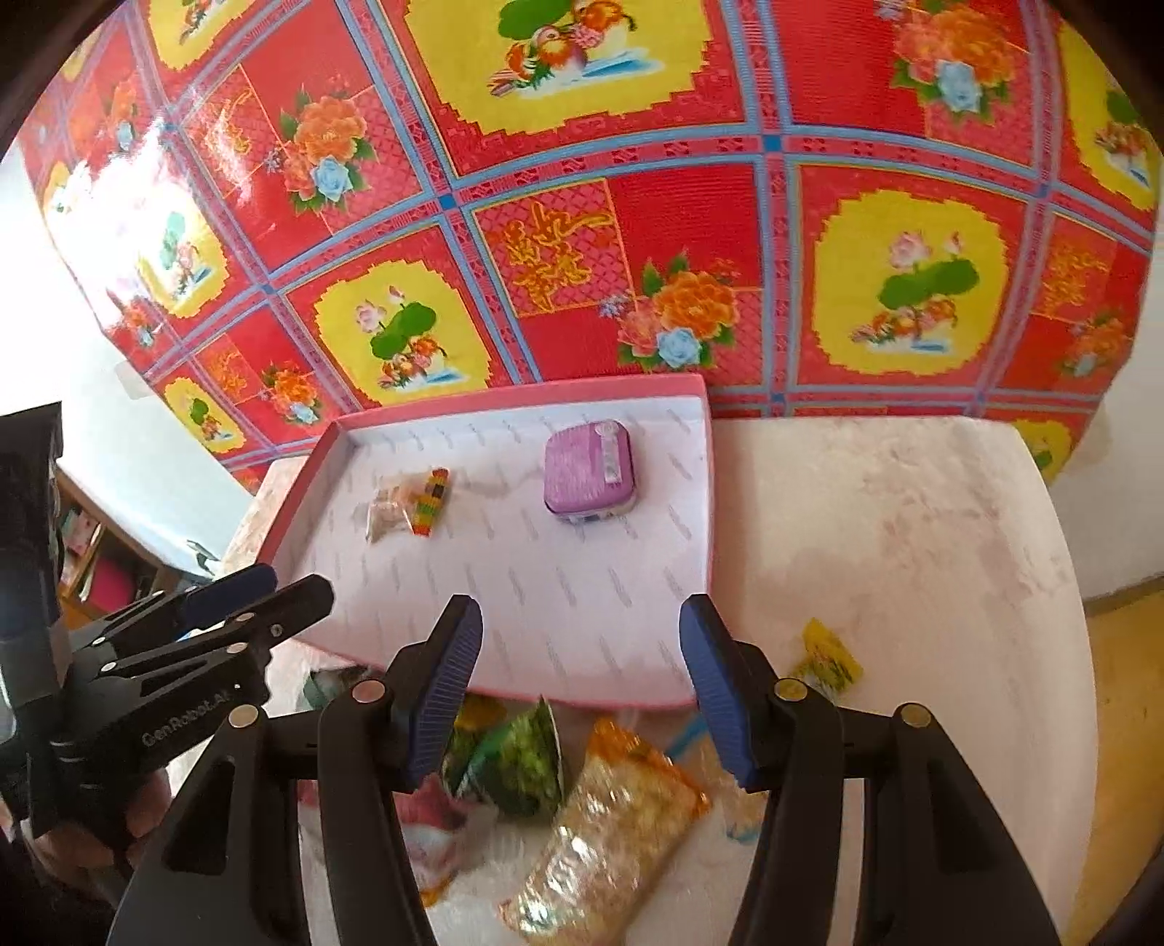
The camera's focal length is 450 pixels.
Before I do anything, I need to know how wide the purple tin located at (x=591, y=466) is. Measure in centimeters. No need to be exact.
5
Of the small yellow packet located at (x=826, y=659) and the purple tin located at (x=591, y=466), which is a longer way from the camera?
purple tin
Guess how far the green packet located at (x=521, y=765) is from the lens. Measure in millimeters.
138
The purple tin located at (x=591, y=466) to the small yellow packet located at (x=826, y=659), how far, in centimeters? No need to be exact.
15
